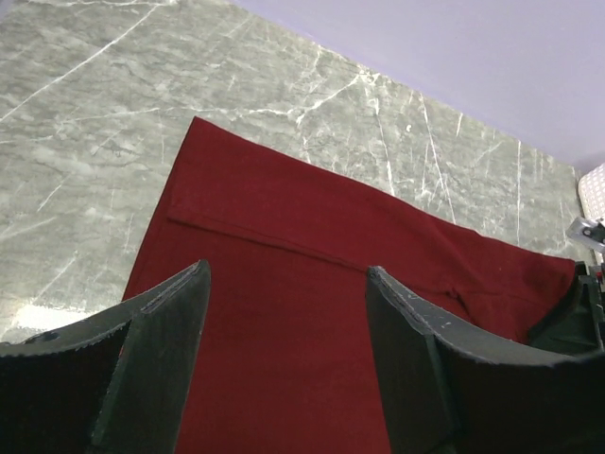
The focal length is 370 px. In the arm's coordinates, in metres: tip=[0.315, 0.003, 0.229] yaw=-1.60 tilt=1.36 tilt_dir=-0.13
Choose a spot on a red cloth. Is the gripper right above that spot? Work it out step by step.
Red cloth: at (288, 232)
Where the gripper would land: (191, 345)
Offset right in the image ≈ 0.085 m
Offset up in the image ≈ 0.126 m
Image right, in the arm's axes = (cos(yaw), sin(yaw)) = (cos(-1.60), sin(-1.60)) = (-0.029, -1.000)
Image up, in the arm's axes = (-sin(yaw), cos(yaw)) = (1.000, -0.029)
Move = offset right · image right + offset up · image up = 0.085 · (-0.029, -1.000) + 0.126 · (1.000, -0.029) = (0.124, -0.089) m
Goal = tip + move = (0.315, 0.003) + (0.124, -0.089) = (0.439, -0.086) m
Length of the move = √(0.124² + (-0.089)²) = 0.153 m
Lined up (within 0.02 m)? 0.153 ≥ 0.02, so no
